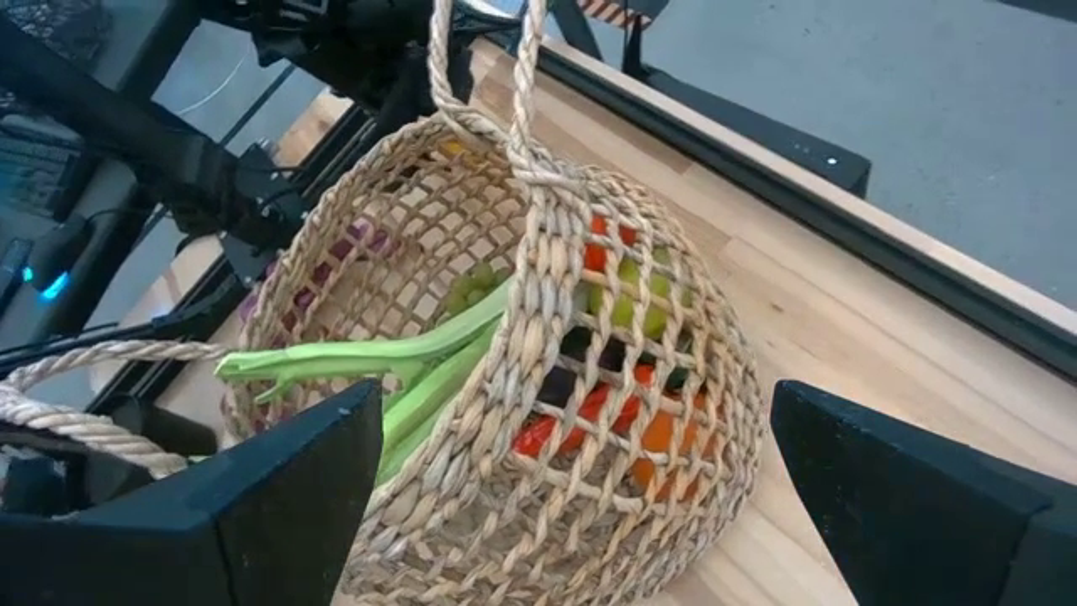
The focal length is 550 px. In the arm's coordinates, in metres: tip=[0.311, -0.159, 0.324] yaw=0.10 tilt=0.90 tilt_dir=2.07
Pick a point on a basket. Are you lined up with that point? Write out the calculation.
Basket: pixel (556, 364)
Going straight down, the gripper lands at: (757, 516)
Gap right in the image ≈ -0.056 m
Gap up in the image ≈ 0.052 m
Image right, in the arm's axes = (cos(yaw), sin(yaw)) = (cos(0.10), sin(0.10)) = (0.995, 0.100)
Image up, in the arm's axes = (-sin(yaw), cos(yaw)) = (-0.100, 0.995)
Move = gap right * image right + gap up * image up = -0.056 * (0.995, 0.100) + 0.052 * (-0.100, 0.995) = (-0.061, 0.046) m
New position = tip + move = (0.311, -0.159) + (-0.061, 0.046) = (0.250, -0.113) m
Distance to move = sqrt((-0.061)^2 + 0.046^2) = 0.076 m
Lined up (within 0.02 m)? 0.076 >= 0.02, so no
